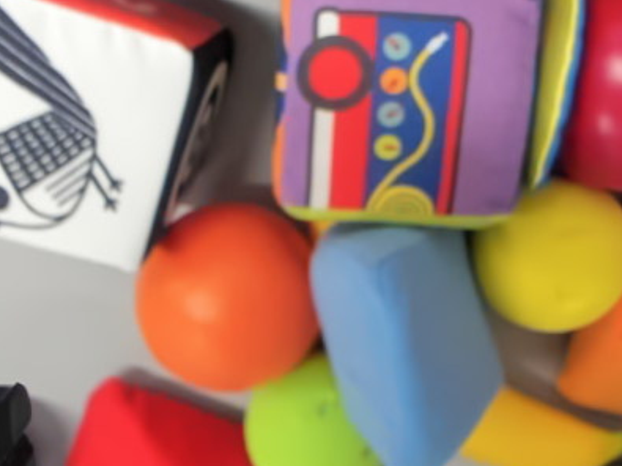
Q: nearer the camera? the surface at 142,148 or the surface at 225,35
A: surface at 142,148
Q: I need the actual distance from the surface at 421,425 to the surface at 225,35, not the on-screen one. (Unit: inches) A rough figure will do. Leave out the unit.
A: 6
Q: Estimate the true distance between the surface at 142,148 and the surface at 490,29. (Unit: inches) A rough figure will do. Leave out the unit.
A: 5
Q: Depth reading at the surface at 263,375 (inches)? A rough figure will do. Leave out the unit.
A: 12
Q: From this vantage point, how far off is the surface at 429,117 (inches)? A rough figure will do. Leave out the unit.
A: 10
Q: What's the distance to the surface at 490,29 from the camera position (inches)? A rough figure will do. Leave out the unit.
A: 9
